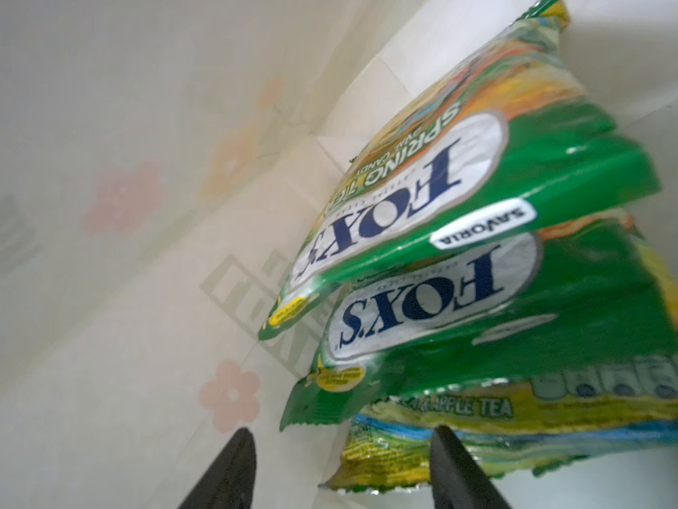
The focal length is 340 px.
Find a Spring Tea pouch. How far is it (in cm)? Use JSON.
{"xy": [546, 301], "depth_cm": 10.2}
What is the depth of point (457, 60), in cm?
18.9
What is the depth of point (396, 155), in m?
0.139
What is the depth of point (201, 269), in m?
0.164
